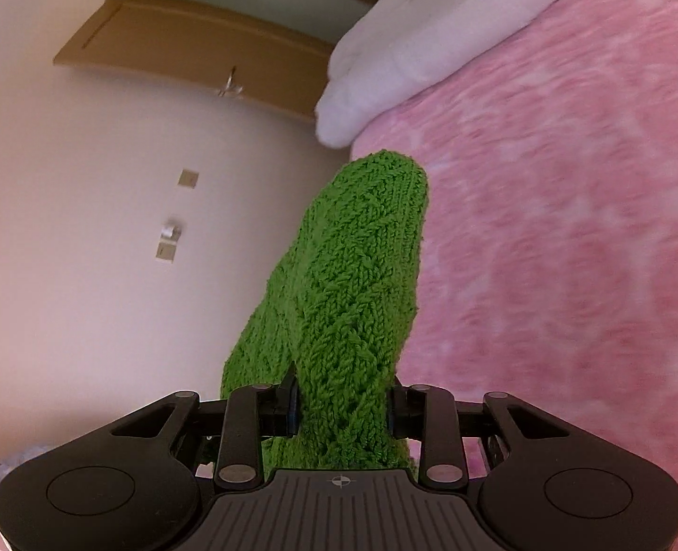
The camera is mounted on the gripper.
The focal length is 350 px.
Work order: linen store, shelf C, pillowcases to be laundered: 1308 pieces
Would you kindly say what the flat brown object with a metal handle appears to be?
A door
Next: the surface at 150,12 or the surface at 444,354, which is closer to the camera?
The surface at 444,354
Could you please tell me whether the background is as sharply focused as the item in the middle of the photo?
No, the background looks softer and blurrier than the item in the middle.
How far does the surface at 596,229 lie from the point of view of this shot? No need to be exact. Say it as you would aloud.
Thirty-three centimetres
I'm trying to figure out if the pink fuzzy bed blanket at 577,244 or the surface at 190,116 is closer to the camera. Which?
The pink fuzzy bed blanket at 577,244
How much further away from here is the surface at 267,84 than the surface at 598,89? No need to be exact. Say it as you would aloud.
One hundred twenty-two centimetres
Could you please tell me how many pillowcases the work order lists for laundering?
1308 pieces
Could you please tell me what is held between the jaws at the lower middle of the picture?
It is a green knitted item with a textured pattern.
